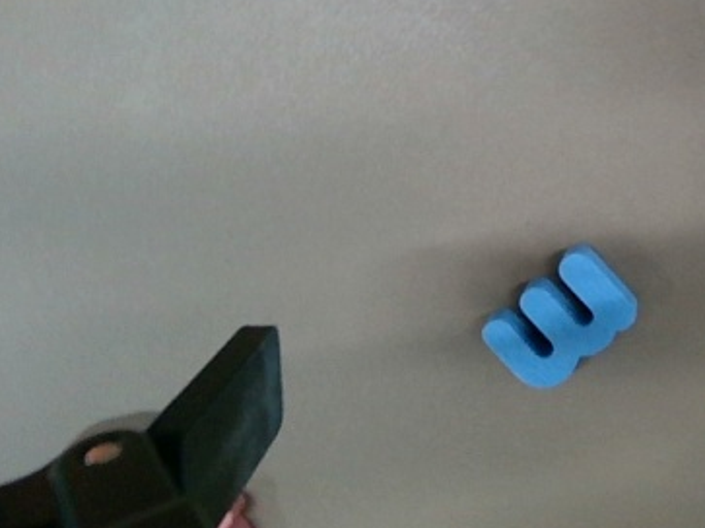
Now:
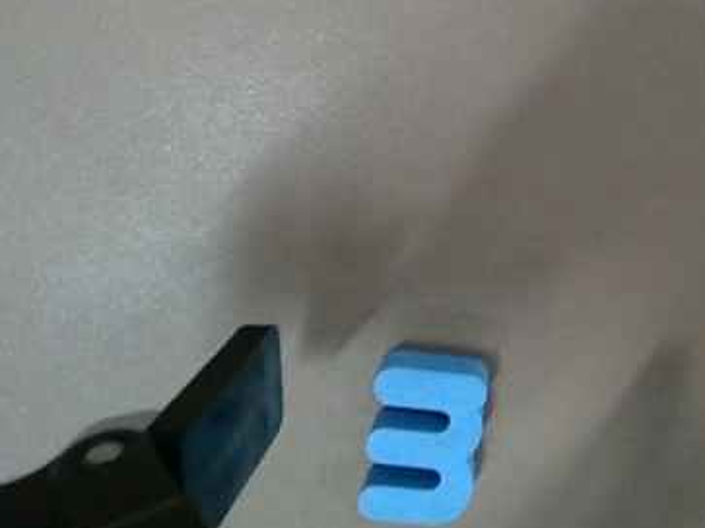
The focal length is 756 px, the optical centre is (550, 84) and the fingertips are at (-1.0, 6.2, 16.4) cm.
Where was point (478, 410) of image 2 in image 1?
[616, 330]
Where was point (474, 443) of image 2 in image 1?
[595, 349]
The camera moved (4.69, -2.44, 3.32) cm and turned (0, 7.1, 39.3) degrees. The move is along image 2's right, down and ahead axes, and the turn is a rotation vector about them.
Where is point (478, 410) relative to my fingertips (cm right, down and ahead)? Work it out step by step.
Same point in image 1: (616, 330)
Lens distortion: small
Without the rotation = (616, 330) rotated by (0, -7.1, -39.3) degrees = (668, 261)
Parallax in x = 668 − 478 = 190 px
Pixels from centre = 668 − 550 = 118 px
Depth = (focal length × move right − pixels from centre × move ahead) ÷ parallax = (756 × 4.69 − 118 × 3.32) ÷ 190 = (3545.64 − 391.76) ÷ 190 = 3153.88 ÷ 190 = 16.6 cm
Right of the camera = (x − centre x) × depth ÷ focal length = (478 − 550) × 16.6 ÷ 756 = -1.6 cm
Down from the camera = (y − centre y) × depth ÷ focal length = (410 − 84) × 16.6 ÷ 756 = 7.2 cm
From the fingertips = (right, down, depth) − fingertips = (-1.6, 7.2, 16.6) − (-1.0, 6.2, 16.4) = (-0.6, 1.0, 0.2) cm
Between the fingers? maybe
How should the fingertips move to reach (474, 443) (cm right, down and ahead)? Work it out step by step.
Same point in image 1: (595, 349)
Lens distortion: small
Without the rotation = (595, 349) rotated by (0, -7.1, -39.3) degrees = (664, 289)
Parallax in x = 664 − 474 = 190 px
Pixels from centre = 664 − 550 = 114 px
Depth = (focal length × move right − pixels from centre × move ahead) ÷ parallax = (756 × 4.69 − 114 × 3.32) ÷ 190 = (3545.64 − 378.48) ÷ 190 = 3167.16 ÷ 190 = 16.7 cm
Right of the camera = (x − centre x) × depth ÷ focal length = (474 − 550) × 16.7 ÷ 756 = -1.7 cm
Down from the camera = (y − centre y) × depth ÷ focal length = (443 − 84) × 16.7 ÷ 756 = 7.9 cm
From the fingertips = (right, down, depth) − fingertips = (-1.7, 7.9, 16.7) − (-1.0, 6.2, 16.4) = (-0.7, 1.7, 0.3) cm
Between the fingers? maybe
